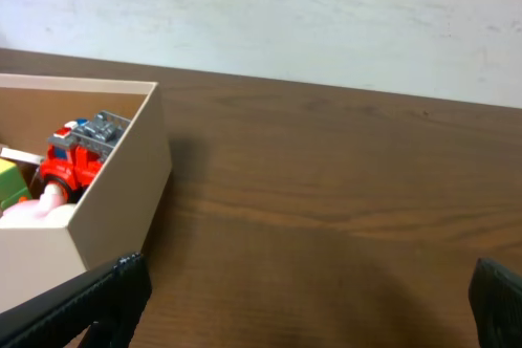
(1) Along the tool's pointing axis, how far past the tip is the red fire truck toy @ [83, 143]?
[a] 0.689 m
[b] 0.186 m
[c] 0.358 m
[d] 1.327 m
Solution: [b] 0.186 m
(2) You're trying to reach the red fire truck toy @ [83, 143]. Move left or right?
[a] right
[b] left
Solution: [b] left
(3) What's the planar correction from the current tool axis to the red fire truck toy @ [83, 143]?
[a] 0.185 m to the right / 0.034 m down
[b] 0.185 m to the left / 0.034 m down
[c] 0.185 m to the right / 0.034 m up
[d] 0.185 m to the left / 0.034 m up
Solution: [b] 0.185 m to the left / 0.034 m down
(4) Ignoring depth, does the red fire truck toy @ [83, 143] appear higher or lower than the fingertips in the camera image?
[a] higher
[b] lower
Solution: [a] higher
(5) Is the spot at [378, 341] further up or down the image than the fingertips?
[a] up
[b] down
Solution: [b] down
